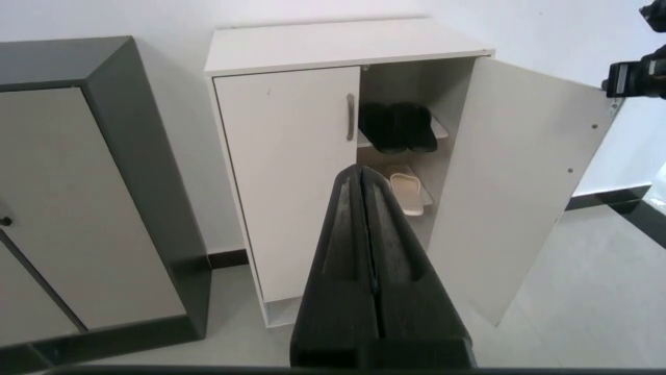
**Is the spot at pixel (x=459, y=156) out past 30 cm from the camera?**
yes

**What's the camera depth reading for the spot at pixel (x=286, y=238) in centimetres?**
78.9 cm

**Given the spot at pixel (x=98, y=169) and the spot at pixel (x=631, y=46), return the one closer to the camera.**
the spot at pixel (x=98, y=169)

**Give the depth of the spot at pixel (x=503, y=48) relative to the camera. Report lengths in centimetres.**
92.7 cm

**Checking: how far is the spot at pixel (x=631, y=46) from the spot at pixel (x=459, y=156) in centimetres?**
76.2 cm

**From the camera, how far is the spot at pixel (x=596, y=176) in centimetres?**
135.8 cm

